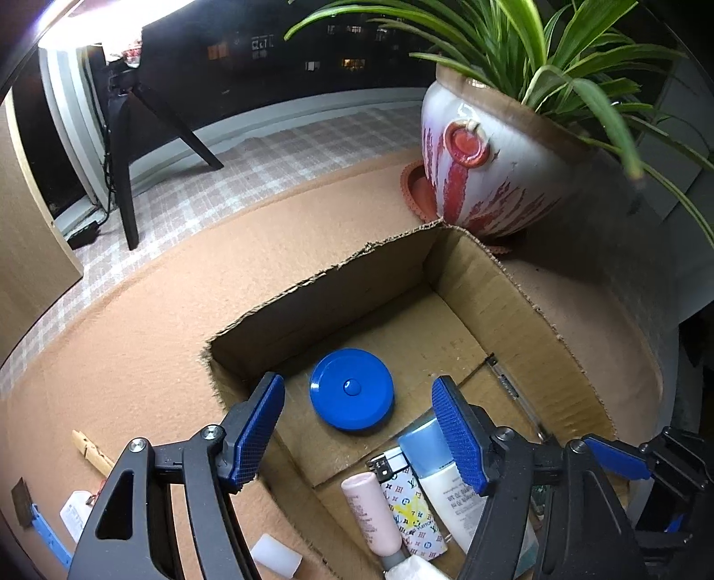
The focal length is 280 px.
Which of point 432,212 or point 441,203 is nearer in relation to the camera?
point 441,203

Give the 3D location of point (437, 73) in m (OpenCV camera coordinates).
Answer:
(0.063, -0.182, 0.153)

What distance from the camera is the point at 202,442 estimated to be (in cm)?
6.5

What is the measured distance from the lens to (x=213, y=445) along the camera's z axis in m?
0.066

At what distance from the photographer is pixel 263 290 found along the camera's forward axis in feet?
0.661

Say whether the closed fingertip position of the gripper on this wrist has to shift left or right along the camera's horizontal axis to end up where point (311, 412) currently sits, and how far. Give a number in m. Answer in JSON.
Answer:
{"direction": "left", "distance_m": 0.028}

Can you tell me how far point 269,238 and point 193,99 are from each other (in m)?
0.278

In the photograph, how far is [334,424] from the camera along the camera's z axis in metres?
0.144

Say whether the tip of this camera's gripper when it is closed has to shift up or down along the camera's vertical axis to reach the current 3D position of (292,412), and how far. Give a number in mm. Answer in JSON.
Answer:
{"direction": "down", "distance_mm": 32}

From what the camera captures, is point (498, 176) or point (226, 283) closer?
point (498, 176)

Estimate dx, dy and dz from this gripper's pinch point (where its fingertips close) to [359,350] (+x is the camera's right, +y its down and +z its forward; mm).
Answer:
(1, -6, 36)

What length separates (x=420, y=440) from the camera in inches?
5.37

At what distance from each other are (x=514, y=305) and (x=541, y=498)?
14.1cm

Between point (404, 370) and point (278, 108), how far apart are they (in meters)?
0.419

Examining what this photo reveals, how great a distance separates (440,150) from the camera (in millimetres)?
183

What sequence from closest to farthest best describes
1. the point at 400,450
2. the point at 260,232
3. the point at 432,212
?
the point at 400,450 → the point at 260,232 → the point at 432,212

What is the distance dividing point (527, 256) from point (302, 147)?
30.4 cm

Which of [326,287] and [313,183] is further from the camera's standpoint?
[313,183]

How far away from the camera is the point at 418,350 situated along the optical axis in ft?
0.609

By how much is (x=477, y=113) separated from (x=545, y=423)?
0.228m

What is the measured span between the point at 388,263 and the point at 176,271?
0.596 feet

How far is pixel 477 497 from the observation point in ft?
0.375

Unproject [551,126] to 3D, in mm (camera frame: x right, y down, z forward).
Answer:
(121, -111, 112)

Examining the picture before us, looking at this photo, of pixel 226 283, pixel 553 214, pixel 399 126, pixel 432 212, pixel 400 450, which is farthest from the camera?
pixel 399 126

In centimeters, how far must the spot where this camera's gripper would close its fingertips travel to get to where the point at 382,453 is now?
5.5

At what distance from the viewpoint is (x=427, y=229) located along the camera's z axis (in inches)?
6.37

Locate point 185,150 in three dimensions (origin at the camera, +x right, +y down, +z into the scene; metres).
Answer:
(-0.243, -0.217, 0.286)
